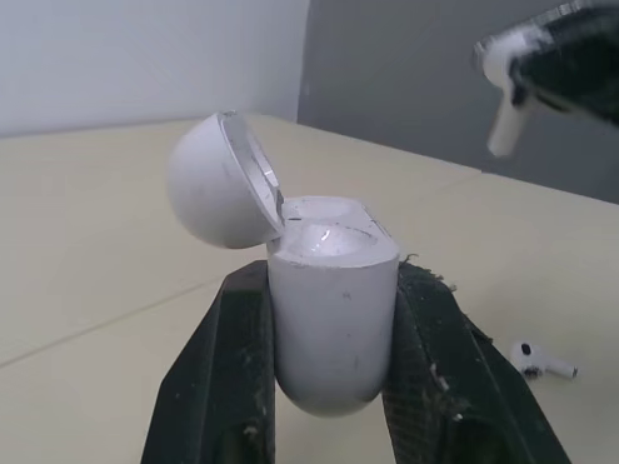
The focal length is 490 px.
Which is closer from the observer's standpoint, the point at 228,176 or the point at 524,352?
the point at 228,176

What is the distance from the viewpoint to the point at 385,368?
0.253ft

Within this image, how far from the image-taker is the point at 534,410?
6.2 centimetres

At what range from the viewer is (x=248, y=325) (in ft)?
0.221

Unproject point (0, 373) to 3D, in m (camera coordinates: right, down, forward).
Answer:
(-0.137, 0.063, 0.209)

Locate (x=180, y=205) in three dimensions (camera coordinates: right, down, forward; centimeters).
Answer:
(-2.1, -0.4, 7.7)

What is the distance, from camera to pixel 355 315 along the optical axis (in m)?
0.072

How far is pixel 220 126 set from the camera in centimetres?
7.4

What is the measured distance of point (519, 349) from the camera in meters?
0.271

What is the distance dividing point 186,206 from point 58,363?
0.186m

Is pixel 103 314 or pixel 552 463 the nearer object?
pixel 552 463

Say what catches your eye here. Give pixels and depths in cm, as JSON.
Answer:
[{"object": "well", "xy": [330, 237], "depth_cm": 7.5}]

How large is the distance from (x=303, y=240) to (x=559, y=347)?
0.256 meters

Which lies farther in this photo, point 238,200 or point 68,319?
point 68,319

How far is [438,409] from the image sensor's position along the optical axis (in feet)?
0.201

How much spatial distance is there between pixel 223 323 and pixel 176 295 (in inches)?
9.11

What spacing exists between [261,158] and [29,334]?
0.211 metres

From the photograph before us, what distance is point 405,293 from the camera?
0.076m
